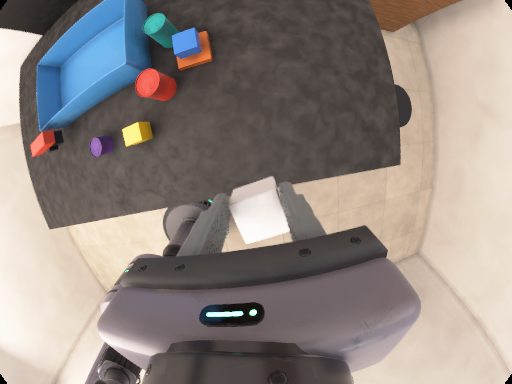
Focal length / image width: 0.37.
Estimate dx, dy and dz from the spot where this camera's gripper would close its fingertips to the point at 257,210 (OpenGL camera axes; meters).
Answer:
(0.003, -0.011, 0.004)

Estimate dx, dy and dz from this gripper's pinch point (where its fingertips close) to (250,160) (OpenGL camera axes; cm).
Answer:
(-1.3, 9.0, -30.8)

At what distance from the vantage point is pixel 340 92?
1.398 ft

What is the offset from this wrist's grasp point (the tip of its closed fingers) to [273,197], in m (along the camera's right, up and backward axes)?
(0.018, 0.002, 0.008)

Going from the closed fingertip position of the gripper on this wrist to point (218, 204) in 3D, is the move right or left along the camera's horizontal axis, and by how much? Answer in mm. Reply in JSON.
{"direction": "left", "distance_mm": 30}

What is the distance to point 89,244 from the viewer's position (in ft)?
4.95

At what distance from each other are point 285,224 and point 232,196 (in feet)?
0.20

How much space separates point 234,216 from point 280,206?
0.05m

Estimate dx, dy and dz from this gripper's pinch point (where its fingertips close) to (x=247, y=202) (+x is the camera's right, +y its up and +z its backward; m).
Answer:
(-0.007, -0.003, 0.006)

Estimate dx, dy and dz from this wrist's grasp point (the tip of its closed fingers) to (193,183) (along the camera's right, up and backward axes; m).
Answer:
(-0.175, 0.031, -0.330)

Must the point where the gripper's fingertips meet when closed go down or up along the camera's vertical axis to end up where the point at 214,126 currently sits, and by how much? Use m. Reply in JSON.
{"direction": "up", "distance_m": 0.177}

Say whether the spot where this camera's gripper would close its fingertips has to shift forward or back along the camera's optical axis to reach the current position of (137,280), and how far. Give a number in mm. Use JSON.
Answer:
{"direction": "back", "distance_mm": 122}

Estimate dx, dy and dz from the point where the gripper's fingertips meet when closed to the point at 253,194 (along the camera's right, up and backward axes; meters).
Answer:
(-0.001, 0.005, 0.004)

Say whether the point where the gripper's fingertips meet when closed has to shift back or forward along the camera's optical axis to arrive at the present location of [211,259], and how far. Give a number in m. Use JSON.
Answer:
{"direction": "back", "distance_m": 0.113}

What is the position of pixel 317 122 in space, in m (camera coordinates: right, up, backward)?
(0.162, 0.183, -0.457)

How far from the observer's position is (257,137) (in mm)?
473

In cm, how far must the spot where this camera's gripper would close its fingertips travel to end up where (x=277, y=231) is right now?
4.1

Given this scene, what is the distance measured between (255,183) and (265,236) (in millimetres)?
60

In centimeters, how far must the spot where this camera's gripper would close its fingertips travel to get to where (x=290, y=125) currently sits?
34.1

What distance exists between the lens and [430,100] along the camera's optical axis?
1.00 meters
